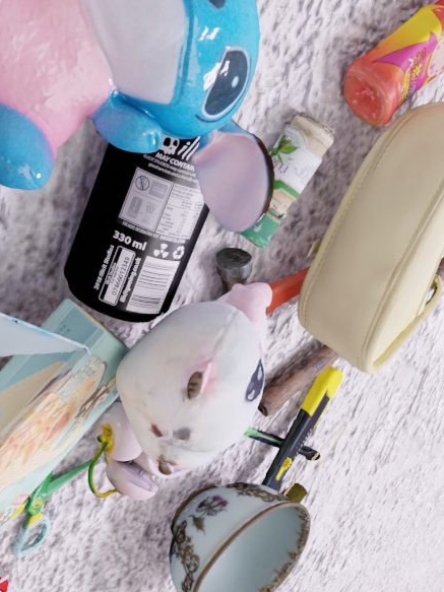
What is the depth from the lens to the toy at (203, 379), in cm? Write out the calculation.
Edges: (197, 302), (195, 468)
Actual span across the view: about 12.5 cm
Apparent span = sqrt((197 - 195)^2 + (468 - 302)^2) = 166 px
Focal length: about 930 px
Depth = focal length * actual span / apparent span = 930 * 12.5 / 166 = 70.0 cm
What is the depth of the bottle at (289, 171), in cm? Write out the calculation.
Edges: (318, 120), (244, 238)
Actual span across the view: about 11.2 cm
Apparent span = sqrt((318 - 244)^2 + (238 - 120)^2) = 139 px
Depth = focal length * actual span / apparent span = 930 * 11.2 / 139 = 74.9 cm
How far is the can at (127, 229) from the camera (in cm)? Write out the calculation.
Edges: (171, 137), (107, 315)
Actual span across the view: about 13.0 cm
Apparent span = sqrt((171 - 107)^2 + (315 - 137)^2) = 189 px
Depth = focal length * actual span / apparent span = 930 * 13.0 / 189 = 64.0 cm
